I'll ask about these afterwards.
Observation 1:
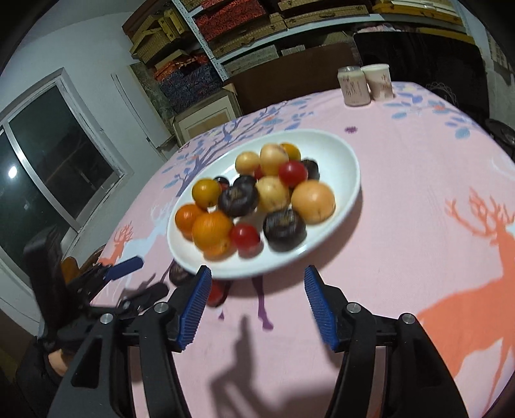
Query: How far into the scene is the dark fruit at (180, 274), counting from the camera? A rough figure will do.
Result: 0.21 m.
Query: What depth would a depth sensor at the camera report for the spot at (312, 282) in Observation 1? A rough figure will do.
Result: 0.11 m.
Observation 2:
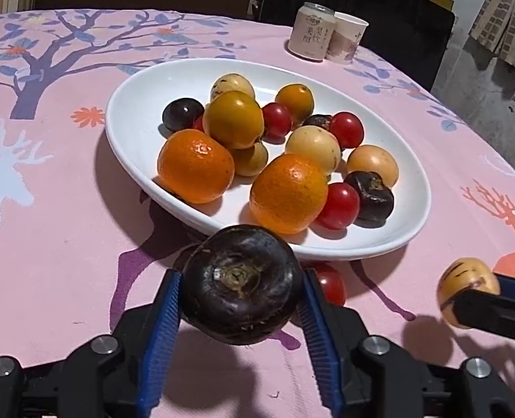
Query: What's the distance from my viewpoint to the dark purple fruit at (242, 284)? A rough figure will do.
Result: 0.11 m.
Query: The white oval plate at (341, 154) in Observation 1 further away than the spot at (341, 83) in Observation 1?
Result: No.
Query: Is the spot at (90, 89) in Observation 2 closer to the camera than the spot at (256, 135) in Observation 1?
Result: Yes.
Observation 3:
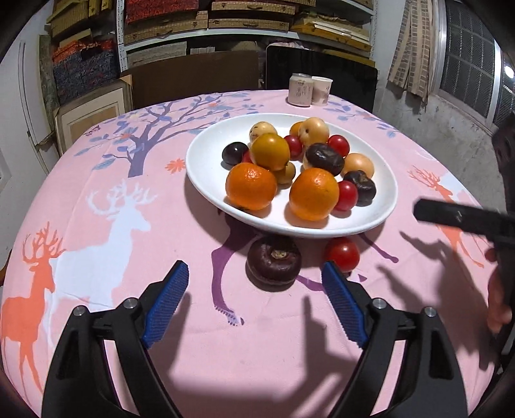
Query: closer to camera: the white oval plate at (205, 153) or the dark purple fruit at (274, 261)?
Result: The dark purple fruit.
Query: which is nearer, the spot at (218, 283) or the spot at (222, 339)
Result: The spot at (222, 339).
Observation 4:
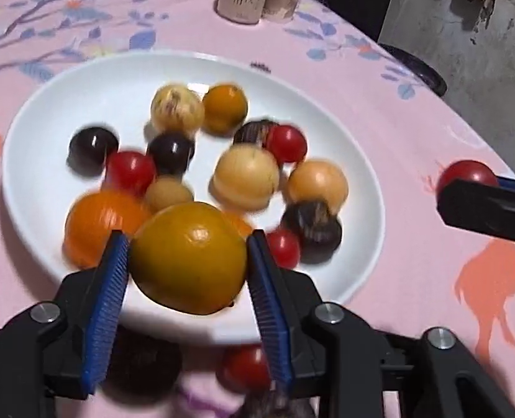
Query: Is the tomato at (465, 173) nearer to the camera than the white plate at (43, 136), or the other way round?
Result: The tomato.
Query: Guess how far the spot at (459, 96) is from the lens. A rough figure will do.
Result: 1.45 m.
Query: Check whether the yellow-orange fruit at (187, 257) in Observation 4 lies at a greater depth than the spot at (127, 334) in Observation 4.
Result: No.
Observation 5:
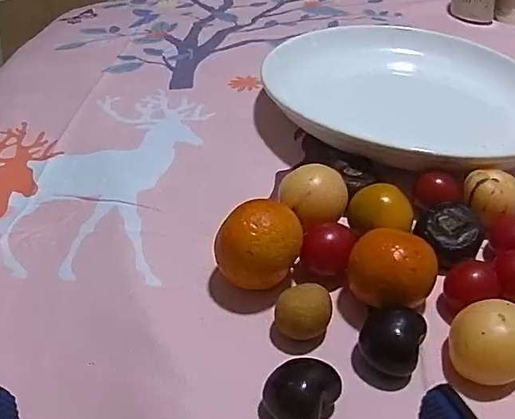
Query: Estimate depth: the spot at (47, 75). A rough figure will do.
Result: 0.50 m.
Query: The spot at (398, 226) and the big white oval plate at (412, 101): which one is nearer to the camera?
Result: The spot at (398, 226).
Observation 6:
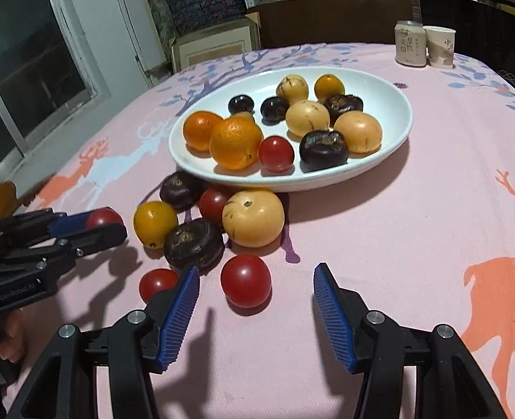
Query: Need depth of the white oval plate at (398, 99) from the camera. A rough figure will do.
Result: 0.21 m.
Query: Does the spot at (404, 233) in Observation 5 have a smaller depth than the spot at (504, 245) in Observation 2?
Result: Yes.
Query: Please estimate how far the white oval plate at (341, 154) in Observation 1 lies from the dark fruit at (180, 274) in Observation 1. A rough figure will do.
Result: 0.24 m.
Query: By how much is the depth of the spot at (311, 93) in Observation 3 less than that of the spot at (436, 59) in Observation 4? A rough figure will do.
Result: 1.04 m.
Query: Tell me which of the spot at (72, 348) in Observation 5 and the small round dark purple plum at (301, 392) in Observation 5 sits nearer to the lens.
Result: The small round dark purple plum at (301, 392) in Observation 5.
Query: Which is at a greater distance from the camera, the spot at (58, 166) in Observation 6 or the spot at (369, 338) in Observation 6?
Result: The spot at (58, 166) in Observation 6.
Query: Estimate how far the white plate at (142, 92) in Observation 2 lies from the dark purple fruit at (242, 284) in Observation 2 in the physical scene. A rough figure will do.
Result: 0.21 m.
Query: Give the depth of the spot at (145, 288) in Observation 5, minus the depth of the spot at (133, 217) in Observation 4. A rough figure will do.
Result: 0.08 m.
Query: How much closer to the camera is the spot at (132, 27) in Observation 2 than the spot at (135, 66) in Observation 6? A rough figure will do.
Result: 0.79 m.
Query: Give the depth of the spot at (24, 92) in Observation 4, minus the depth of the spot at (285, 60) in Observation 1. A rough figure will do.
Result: -0.67 m.
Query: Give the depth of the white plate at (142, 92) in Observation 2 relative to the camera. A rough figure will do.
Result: 0.26 m.
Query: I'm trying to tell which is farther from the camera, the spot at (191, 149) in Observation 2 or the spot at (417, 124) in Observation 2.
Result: The spot at (417, 124) in Observation 2.
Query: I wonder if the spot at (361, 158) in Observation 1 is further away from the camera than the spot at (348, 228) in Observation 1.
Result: Yes.
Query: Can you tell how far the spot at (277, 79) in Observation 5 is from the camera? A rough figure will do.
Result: 0.40 m.
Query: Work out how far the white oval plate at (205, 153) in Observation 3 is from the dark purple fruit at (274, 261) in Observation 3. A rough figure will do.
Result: 0.16 m.
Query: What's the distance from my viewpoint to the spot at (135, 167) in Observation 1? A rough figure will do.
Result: 1.27 m.
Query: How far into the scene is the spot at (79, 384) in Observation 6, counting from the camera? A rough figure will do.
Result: 0.05 m.
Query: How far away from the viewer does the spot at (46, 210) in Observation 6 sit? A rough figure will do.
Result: 0.16 m.
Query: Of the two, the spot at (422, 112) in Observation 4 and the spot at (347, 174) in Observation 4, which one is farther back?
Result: The spot at (422, 112) in Observation 4.
